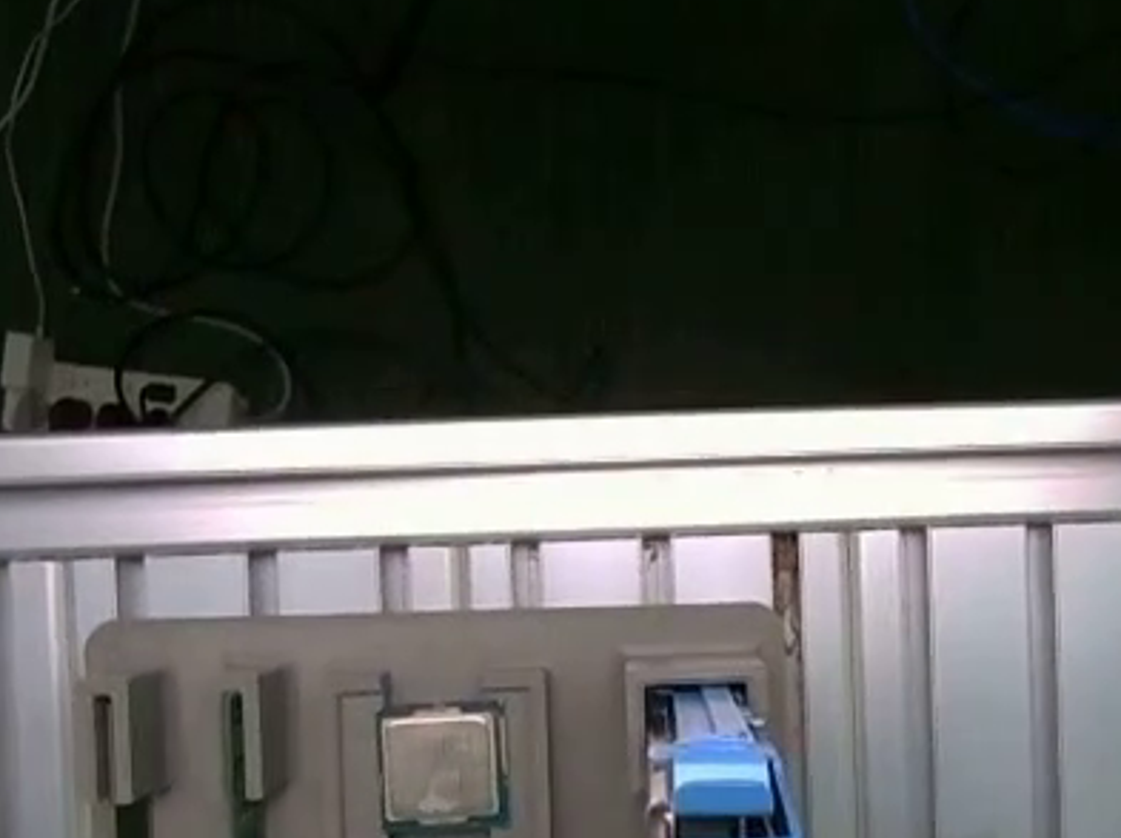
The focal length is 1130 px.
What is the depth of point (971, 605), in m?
0.349
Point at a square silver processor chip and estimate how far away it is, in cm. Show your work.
Location: (443, 753)
Edges: (439, 707), (444, 824)
Apparent span = sqrt((444 - 439)**2 + (824 - 707)**2) = 117 px
Physical span ~ 3.4 cm
Distance from the camera = focal length * physical span / apparent span = 1130 * 3.4 / 117 = 32.8 cm
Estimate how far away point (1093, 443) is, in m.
0.349
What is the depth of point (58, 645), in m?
0.335
